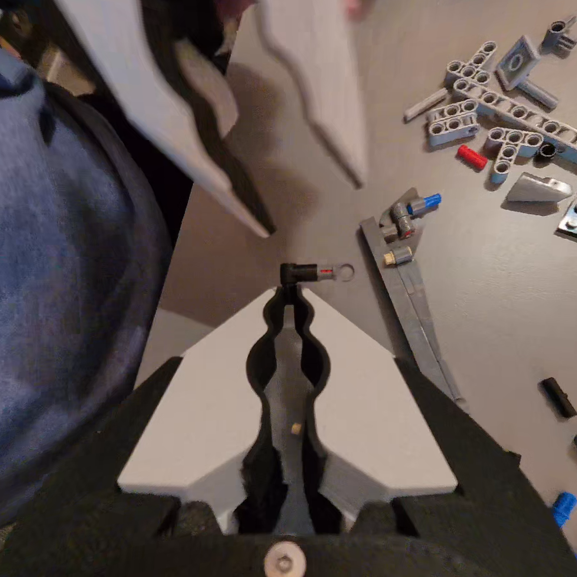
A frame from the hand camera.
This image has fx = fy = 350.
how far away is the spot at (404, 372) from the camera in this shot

0.09 metres.

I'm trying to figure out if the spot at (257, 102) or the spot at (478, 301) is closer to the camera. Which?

The spot at (478, 301).

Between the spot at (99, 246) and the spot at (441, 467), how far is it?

0.23 metres.

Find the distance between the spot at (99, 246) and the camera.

0.23 metres.

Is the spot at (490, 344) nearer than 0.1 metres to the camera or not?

No.

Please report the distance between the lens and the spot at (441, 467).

0.06 metres.

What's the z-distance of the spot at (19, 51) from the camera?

1.61 metres.

